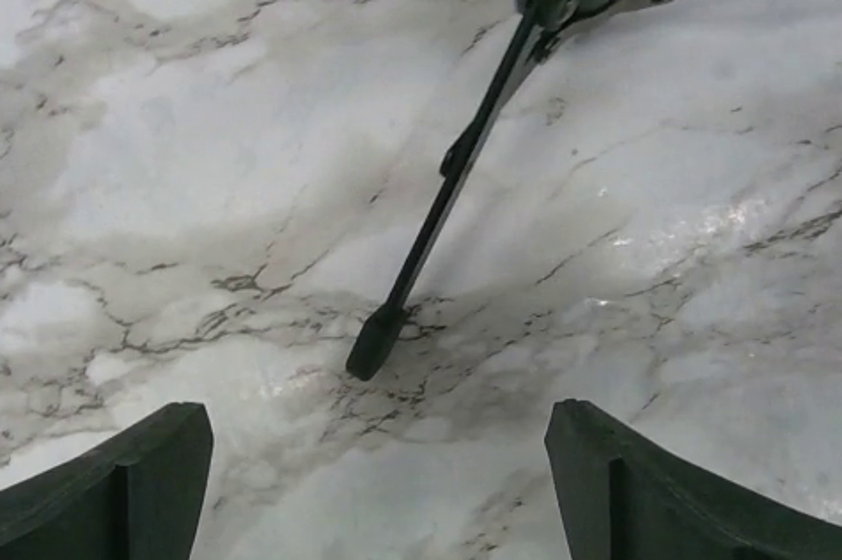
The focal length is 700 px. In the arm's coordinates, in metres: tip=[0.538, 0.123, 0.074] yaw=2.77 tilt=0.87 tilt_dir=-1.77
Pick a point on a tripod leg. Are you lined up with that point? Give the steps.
Tripod leg: pixel (380, 332)
Going straight down, the gripper lands at: (424, 393)
Error right in the image ≈ -0.010 m
Error up in the image ≈ 0.018 m
Image right, in the arm's axes = (cos(yaw), sin(yaw)) = (cos(2.77), sin(2.77)) = (-0.932, 0.363)
Image up, in the arm's axes = (-sin(yaw), cos(yaw)) = (-0.363, -0.932)
Move = error right · image right + error up · image up = -0.010 · (-0.932, 0.363) + 0.018 · (-0.363, -0.932) = (0.003, -0.020) m
New position = tip + move = (0.538, 0.123) + (0.003, -0.020) = (0.541, 0.103) m
Distance to move = √(0.003² + (-0.020)²) = 0.02022 m
Lined up (within 0.02 m)? 0.02022 ≥ 0.02, so no
